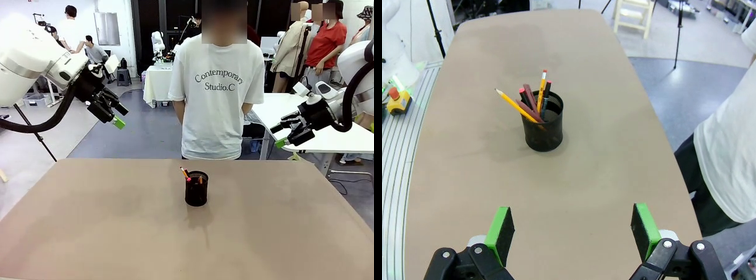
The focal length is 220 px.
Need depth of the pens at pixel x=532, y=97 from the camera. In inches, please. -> 15.9 inches
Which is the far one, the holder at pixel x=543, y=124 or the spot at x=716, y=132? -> the spot at x=716, y=132
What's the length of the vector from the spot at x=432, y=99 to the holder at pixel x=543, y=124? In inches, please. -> 15.0 inches
